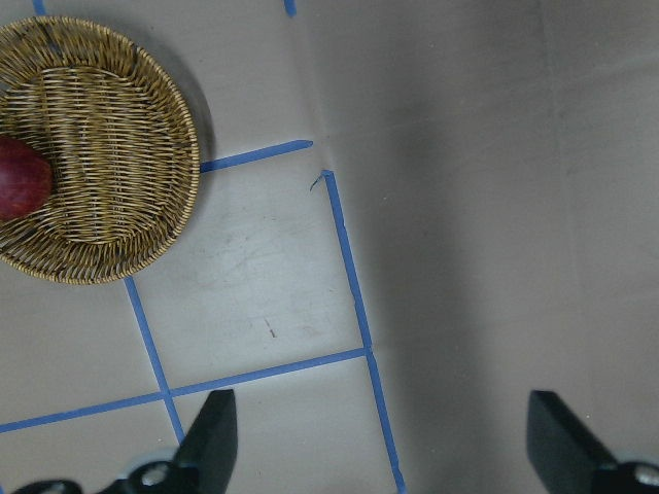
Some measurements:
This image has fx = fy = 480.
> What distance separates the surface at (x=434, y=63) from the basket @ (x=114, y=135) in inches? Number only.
12.8
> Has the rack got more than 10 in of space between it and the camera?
Not in frame.
